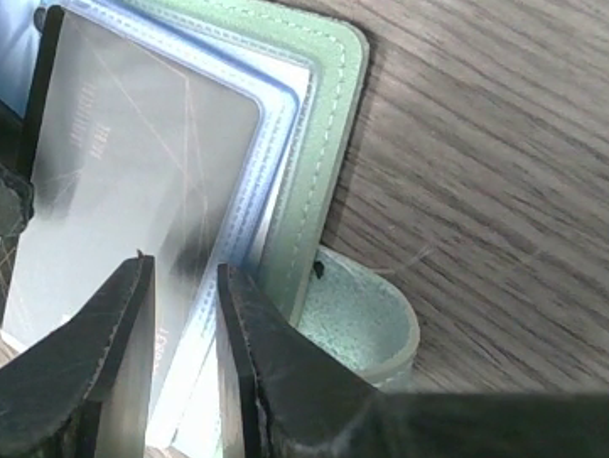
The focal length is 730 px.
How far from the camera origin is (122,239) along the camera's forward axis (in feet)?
0.52

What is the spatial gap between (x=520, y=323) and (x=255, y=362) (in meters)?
0.06

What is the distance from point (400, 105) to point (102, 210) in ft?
0.23

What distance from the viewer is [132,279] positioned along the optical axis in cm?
12.9

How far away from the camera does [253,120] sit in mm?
139

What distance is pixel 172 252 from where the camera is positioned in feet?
0.51

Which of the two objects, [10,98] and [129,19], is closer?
[129,19]

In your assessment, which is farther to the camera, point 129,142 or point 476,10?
point 129,142

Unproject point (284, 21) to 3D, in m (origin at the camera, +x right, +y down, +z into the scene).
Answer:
(-0.004, -0.038, 0.134)

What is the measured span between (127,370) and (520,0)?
0.271 ft

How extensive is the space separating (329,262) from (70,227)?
0.210ft

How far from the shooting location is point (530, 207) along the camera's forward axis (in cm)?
12.4

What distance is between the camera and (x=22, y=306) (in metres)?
0.18

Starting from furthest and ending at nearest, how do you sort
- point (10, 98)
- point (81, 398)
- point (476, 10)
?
point (10, 98)
point (476, 10)
point (81, 398)

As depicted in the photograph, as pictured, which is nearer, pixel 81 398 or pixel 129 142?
pixel 81 398

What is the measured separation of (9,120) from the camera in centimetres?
16.3

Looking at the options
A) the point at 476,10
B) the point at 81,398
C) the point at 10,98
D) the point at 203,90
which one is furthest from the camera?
the point at 10,98

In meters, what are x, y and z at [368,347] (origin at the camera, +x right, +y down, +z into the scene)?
(0.011, 0.022, 0.142)

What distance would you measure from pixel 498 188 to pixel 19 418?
0.09m

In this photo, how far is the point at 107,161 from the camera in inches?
6.15

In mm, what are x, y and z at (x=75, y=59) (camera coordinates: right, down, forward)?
(-51, -37, 154)

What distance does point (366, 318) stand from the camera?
0.14 metres

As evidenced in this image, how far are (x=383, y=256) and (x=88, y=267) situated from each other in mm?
70
